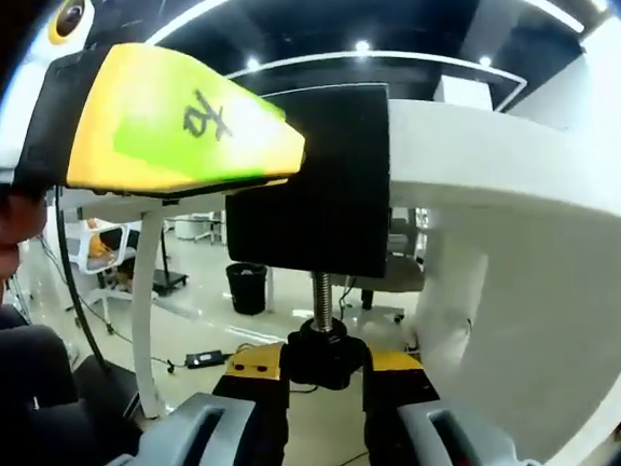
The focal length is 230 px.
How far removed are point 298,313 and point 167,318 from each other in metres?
0.858

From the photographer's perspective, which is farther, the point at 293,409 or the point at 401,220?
the point at 401,220

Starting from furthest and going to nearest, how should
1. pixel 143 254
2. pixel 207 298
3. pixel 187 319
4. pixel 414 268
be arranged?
1. pixel 207 298
2. pixel 187 319
3. pixel 414 268
4. pixel 143 254

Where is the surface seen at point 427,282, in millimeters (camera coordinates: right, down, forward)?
(564, 239, 984)

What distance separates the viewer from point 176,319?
3.819 ft

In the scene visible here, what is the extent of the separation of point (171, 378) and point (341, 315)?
101.3cm

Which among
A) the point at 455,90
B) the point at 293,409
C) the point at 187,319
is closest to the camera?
the point at 293,409

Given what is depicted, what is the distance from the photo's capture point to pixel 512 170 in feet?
0.143

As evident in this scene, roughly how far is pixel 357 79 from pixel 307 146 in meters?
3.885

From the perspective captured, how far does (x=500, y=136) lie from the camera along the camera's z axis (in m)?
0.043

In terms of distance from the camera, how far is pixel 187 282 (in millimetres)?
1784

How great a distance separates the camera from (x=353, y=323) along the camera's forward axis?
1229 millimetres

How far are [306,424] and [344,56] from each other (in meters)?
3.543

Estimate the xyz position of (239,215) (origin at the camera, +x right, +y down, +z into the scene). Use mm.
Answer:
(-22, -5, 68)

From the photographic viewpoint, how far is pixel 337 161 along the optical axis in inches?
2.18

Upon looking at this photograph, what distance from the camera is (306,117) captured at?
0.184ft

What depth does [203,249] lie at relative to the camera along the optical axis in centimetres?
298.1

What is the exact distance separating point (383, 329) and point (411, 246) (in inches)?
19.66

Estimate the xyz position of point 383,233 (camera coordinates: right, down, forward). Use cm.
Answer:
(1.8, 0.0, 5.6)

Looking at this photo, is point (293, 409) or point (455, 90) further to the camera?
point (455, 90)

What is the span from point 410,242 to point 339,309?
611 millimetres

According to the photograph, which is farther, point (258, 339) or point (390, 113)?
point (258, 339)

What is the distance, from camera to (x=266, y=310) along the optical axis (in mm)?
1418
